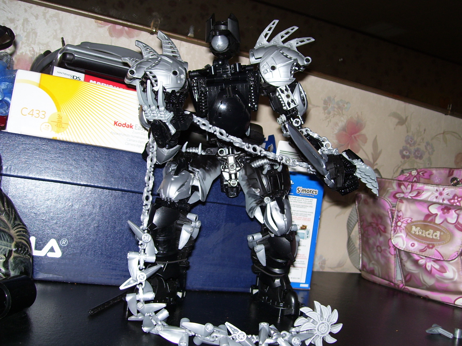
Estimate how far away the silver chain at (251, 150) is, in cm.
43.2
